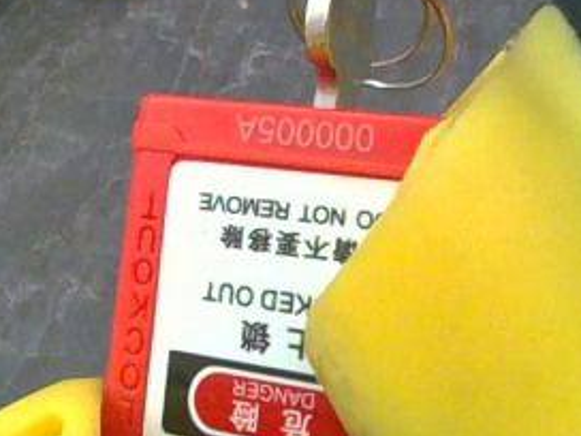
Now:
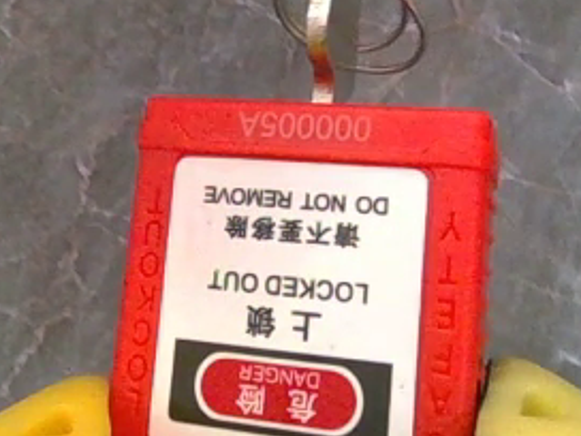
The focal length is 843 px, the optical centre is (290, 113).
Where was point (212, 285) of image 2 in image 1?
moved
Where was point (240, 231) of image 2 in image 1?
moved
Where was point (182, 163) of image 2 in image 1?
moved
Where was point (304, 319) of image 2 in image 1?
moved
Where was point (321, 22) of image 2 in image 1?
moved
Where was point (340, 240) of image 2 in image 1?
moved
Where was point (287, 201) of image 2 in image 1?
moved
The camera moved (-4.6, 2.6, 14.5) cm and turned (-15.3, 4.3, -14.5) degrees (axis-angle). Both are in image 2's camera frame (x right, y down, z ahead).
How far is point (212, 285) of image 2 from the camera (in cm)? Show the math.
Match in image 1: it moved, so can't triangulate
Estimated depth ≈ 8.7 cm
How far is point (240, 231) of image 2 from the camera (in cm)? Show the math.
Match in image 1: it moved, so can't triangulate
Estimated depth ≈ 8.7 cm
